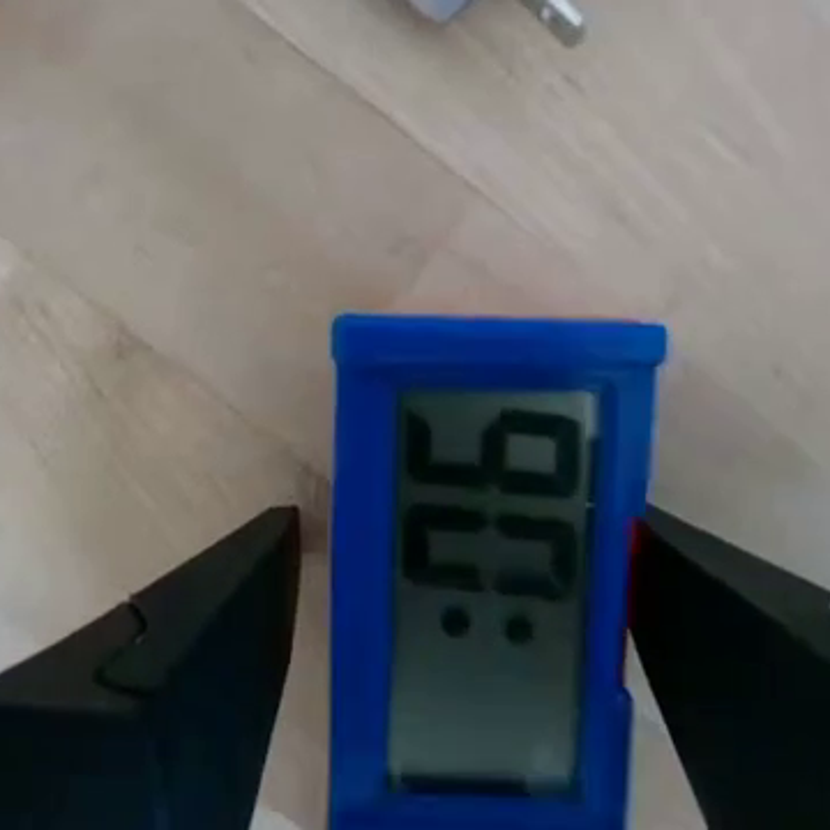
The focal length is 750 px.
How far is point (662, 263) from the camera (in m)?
0.109
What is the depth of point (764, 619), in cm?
7.1
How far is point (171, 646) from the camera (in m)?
0.065
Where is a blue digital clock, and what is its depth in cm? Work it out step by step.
Position in the image: (499, 566)
Edge pixels: (332, 571), (627, 574)
Span in pixels = sqrt((627 - 332)^2 + (574 - 571)^2) = 295 px
Physical span ≈ 3.6 cm
Depth = focal length * physical span / span in pixels = 750 * 3.6 / 295 = 9.2 cm
